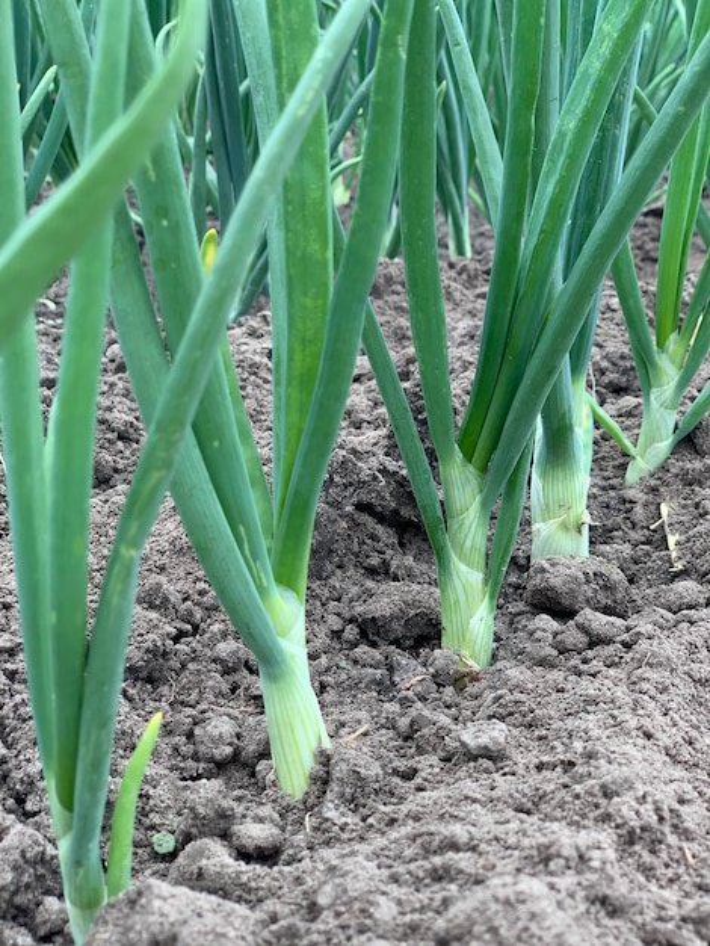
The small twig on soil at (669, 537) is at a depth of 555 mm.
